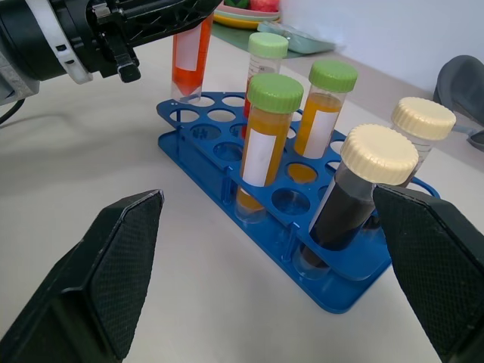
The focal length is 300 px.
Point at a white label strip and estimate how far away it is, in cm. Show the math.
Pixel: (261, 144)
Edges: (245, 155), (269, 161)
Size in pixels = √((269 - 245)² + (161 - 155)²) = 25 px
Real size ≈ 1.7 cm
Depth = focal length · real size / size in pixels = 300 · 1.7 / 25 = 20.4 cm
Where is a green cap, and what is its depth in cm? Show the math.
Pixel: (276, 94)
Edges: (248, 86), (301, 99)
Size in pixels = √((301 - 248)² + (99 - 86)²) = 55 px
Real size ≈ 3.3 cm
Depth = focal length · real size / size in pixels = 300 · 3.3 / 55 = 18.0 cm
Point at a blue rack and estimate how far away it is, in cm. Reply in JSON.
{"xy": [206, 147], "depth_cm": 24.9}
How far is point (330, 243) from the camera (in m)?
0.182
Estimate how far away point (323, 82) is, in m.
0.218
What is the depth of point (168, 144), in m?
0.310
